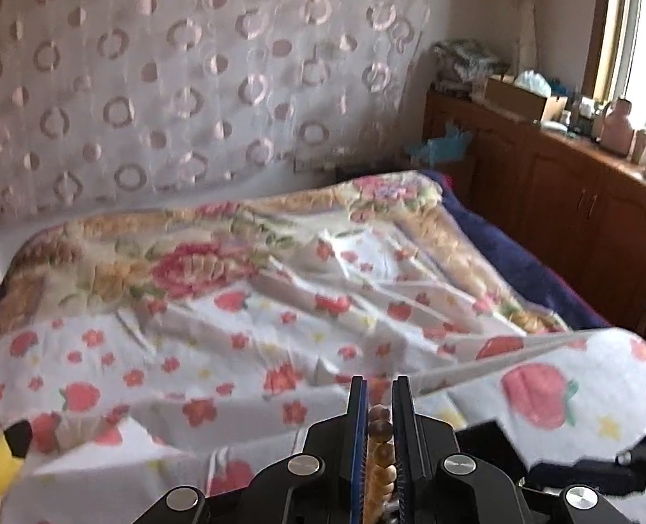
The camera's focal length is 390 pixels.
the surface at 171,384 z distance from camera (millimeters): 637
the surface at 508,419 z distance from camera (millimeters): 280
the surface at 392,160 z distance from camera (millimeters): 2047
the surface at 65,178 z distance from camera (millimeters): 1551
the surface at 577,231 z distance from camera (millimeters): 1271
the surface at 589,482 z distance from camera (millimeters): 129
